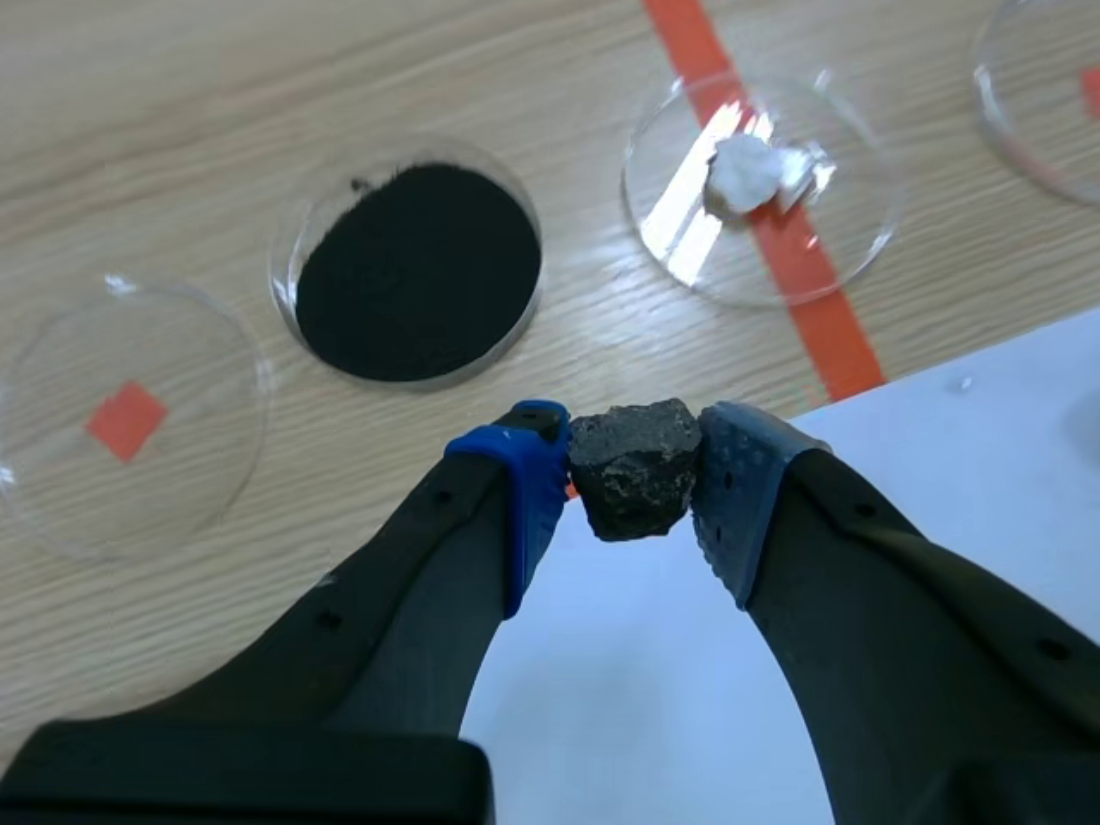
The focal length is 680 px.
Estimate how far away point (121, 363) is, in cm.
22.4
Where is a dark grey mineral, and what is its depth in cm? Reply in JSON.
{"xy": [636, 466], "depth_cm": 12.7}
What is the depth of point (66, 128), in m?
0.245
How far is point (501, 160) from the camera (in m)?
0.239
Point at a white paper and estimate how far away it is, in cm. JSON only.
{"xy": [963, 464], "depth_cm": 21.0}
